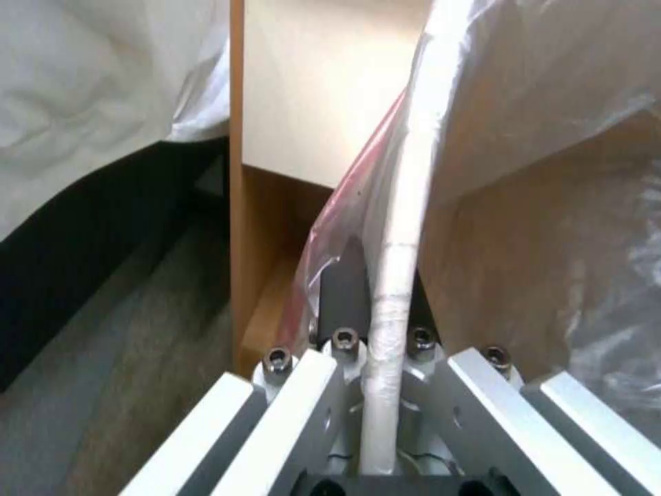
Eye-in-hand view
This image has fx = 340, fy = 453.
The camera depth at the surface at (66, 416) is 377 mm.
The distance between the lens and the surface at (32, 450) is 330 mm.
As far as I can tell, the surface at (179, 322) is 563 mm from the camera.
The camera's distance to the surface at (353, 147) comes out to 336 mm.
